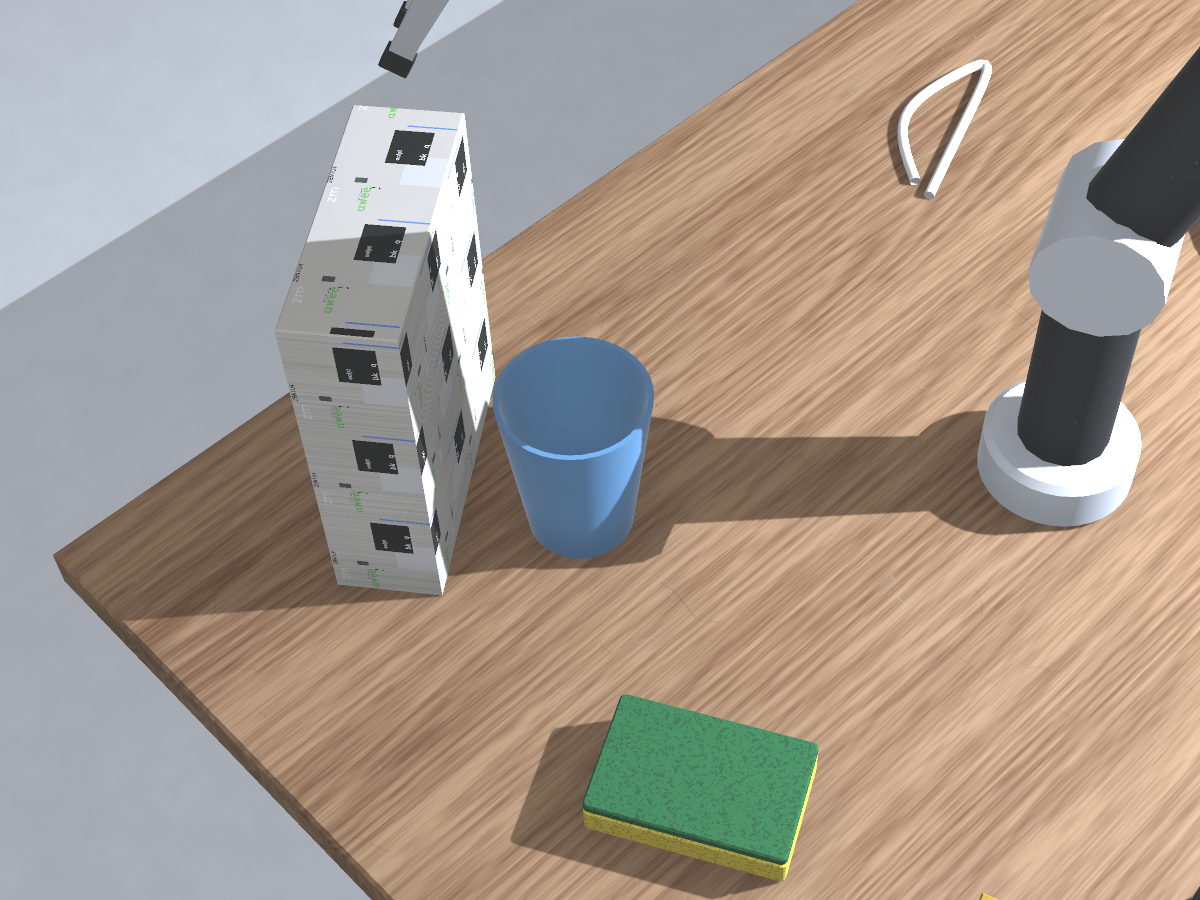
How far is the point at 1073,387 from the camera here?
97.5 centimetres

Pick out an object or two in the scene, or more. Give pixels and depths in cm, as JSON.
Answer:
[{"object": "cup", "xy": [576, 419], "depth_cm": 104.1}]

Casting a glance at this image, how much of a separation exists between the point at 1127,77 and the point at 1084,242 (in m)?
0.442

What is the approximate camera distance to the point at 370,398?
0.900 metres

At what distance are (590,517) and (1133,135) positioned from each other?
339mm

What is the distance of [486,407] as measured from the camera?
110.4 cm

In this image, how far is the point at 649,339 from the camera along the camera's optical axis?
114.0 cm

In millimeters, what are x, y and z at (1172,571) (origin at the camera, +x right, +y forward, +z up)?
(313, 1020, -66)

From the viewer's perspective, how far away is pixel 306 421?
921mm

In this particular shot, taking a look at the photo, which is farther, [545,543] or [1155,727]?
[545,543]

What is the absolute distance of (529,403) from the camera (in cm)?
101.8

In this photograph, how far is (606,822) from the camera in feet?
3.023

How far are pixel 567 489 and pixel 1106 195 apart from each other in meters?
0.307

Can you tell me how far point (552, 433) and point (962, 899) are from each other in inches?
13.16

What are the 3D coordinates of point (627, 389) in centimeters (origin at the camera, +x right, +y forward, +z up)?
(1.5, 100.8, 3.3)

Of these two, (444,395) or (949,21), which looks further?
(949,21)

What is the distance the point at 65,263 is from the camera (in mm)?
2284

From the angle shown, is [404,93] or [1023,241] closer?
[1023,241]
